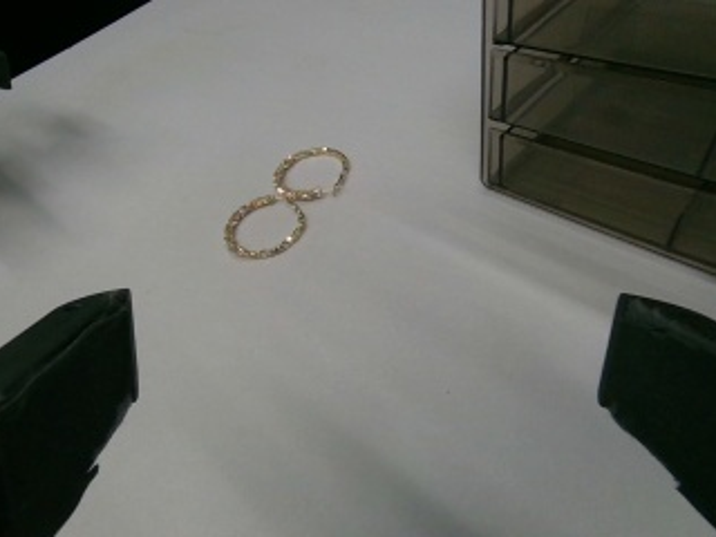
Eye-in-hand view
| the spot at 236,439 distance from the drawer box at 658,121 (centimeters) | 18.3 |
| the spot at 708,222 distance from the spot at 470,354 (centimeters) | 9.2 |
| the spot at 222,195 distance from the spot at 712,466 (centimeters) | 25.5 |
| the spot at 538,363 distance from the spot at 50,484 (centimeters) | 15.7 |
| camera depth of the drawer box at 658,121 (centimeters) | 16.6 |
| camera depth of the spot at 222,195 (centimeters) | 28.0 |
